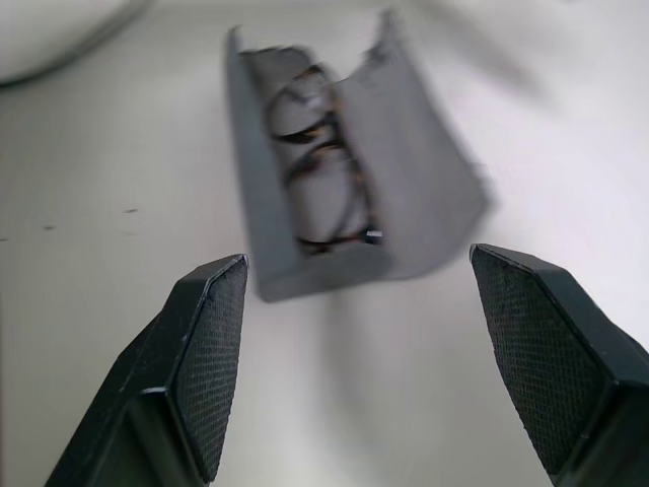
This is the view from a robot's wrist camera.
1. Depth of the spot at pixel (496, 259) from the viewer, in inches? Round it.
3 inches
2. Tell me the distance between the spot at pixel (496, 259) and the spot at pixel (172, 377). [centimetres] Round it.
7 centimetres
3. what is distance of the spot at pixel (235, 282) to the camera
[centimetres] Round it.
9 centimetres
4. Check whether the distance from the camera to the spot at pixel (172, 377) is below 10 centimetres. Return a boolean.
True
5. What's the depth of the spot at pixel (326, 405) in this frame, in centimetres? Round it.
15 centimetres
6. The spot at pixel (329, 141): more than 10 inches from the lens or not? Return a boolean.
False
